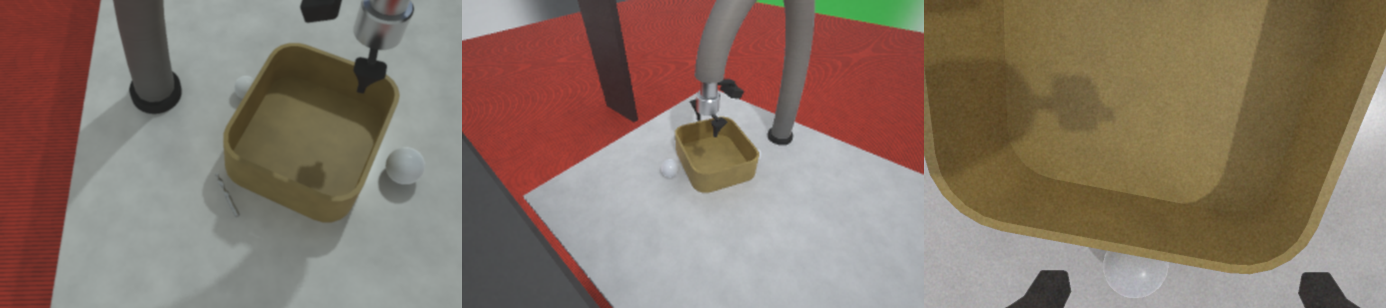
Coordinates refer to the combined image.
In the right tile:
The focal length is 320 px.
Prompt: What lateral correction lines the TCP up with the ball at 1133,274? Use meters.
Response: 0.040 meters to the left, roughly.

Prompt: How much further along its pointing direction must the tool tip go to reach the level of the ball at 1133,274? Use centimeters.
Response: 12.1 centimeters more.

